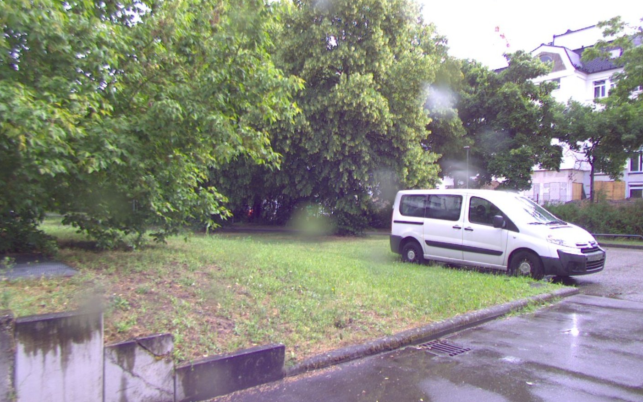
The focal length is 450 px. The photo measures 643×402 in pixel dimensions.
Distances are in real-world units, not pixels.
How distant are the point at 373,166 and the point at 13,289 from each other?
1570 centimetres

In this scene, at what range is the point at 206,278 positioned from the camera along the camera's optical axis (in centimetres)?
561

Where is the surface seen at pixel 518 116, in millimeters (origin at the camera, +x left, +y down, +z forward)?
(-10534, -4324, 24370)

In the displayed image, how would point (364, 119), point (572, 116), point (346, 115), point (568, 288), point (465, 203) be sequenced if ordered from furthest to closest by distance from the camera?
point (572, 116)
point (364, 119)
point (346, 115)
point (465, 203)
point (568, 288)

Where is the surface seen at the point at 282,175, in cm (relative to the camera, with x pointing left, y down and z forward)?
(175, -109, 2024)

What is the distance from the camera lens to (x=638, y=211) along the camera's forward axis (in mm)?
20984

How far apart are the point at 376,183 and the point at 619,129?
44.1 ft

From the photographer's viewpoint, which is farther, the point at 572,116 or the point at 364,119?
the point at 572,116

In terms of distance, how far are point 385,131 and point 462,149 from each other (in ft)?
29.4

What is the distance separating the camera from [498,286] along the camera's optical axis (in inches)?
294

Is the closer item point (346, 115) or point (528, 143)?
point (346, 115)

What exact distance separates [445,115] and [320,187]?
8.86 metres

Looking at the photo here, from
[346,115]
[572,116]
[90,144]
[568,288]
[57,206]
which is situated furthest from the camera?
[572,116]

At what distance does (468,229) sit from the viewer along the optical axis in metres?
10.1

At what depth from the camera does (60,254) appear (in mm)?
5748

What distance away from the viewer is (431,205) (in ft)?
41.8

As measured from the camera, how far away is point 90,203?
6.81m

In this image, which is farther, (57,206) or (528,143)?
(528,143)

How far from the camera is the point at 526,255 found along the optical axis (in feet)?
29.7

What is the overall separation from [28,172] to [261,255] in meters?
4.41

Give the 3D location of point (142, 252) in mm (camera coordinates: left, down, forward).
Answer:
(2677, 745, 6808)

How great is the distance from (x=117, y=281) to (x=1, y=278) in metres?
0.97

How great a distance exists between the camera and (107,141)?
5.23 m
